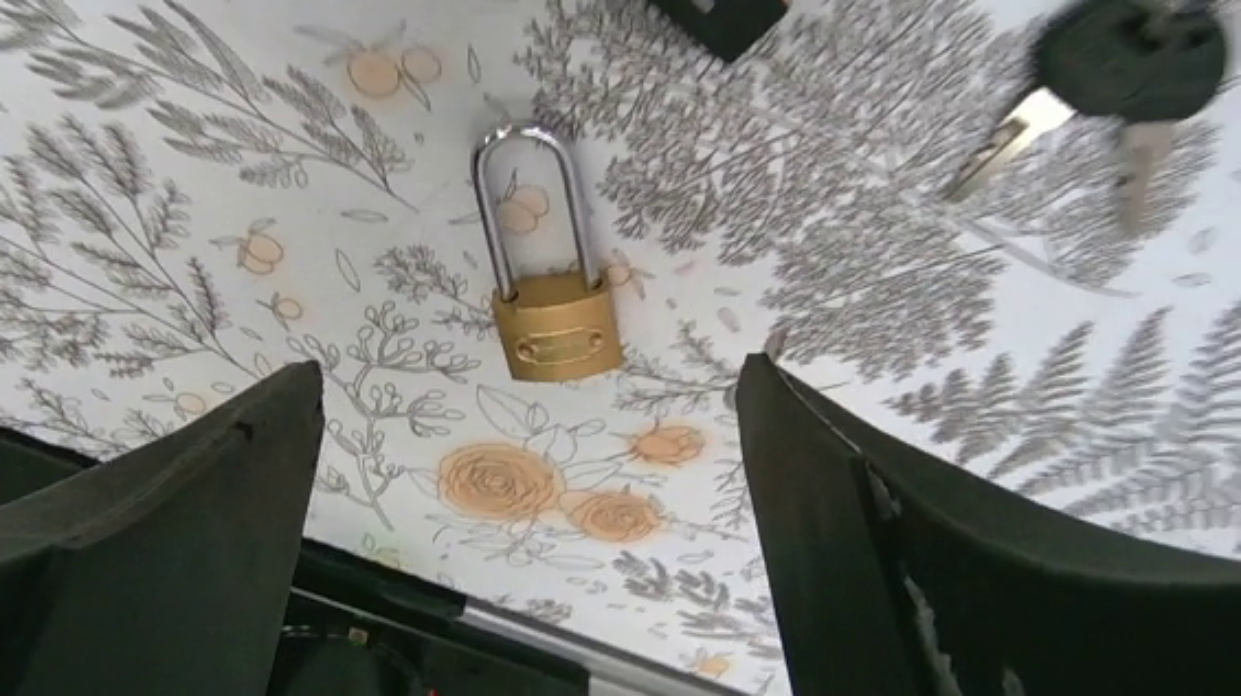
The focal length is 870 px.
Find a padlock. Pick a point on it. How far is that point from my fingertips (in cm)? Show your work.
Where the fingertips would meet: pixel (530, 379), depth: about 14.9 cm
Padlock: pixel (554, 319), depth: about 21.3 cm
Forward = object depth - fingertip depth = 21.3 - 14.9 = 6.4 cm
Right of the fingertips: about 0.5 cm
Down from the fingertips: about -0.7 cm
Total distance = sqrt(forward^2 + right^2 + down^2) = sqrt(6.4^2 + 0.5^2 + (-0.7)^2) = 6.5 cm
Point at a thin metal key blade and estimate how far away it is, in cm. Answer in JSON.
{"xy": [1037, 115], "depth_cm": 18.1}
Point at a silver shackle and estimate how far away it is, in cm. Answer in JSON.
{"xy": [534, 132], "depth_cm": 19.3}
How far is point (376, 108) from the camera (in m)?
0.193
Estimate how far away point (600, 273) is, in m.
0.218
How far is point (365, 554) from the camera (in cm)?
30.3
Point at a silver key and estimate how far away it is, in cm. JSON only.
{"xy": [1145, 143], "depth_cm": 18.4}
